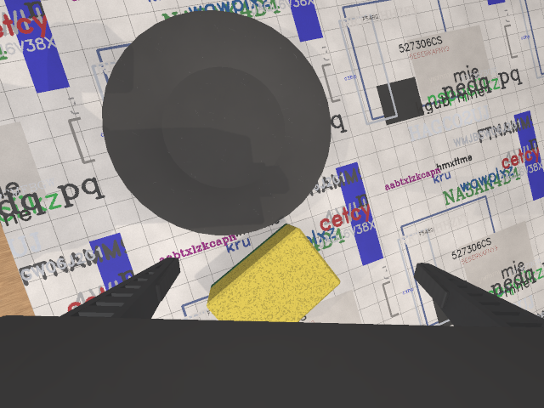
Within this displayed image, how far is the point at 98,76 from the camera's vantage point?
19.2cm

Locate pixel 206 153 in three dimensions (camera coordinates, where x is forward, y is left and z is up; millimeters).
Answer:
(204, 57, 44)

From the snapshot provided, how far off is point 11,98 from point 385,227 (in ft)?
1.10

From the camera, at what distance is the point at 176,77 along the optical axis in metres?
0.20

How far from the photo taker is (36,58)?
0.605 feet

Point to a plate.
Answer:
(216,122)

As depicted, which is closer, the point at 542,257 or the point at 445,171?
the point at 445,171

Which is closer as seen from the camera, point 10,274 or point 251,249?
point 251,249

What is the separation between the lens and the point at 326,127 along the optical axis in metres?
0.21

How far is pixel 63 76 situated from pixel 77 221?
116mm

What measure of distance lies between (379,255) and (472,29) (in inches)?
10.38

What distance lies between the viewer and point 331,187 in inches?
8.99

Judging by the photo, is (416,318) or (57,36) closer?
(57,36)

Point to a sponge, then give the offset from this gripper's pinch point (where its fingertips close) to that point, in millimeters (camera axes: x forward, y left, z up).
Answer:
[274, 281], offset (79, 9, -32)

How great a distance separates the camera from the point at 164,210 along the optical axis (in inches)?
7.44

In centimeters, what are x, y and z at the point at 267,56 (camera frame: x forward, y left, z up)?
(20.5, 0.4, 12.8)

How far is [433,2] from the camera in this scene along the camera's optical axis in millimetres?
246

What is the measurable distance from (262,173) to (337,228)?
0.09m

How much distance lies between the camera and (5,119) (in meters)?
0.18
